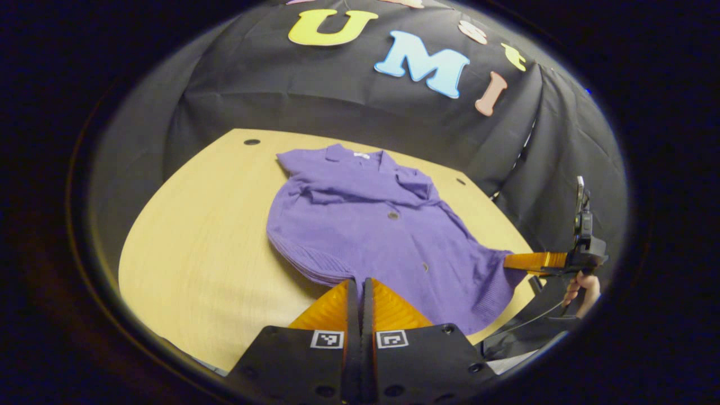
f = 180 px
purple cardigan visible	Y.
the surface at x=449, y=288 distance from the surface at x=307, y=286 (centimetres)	22.3
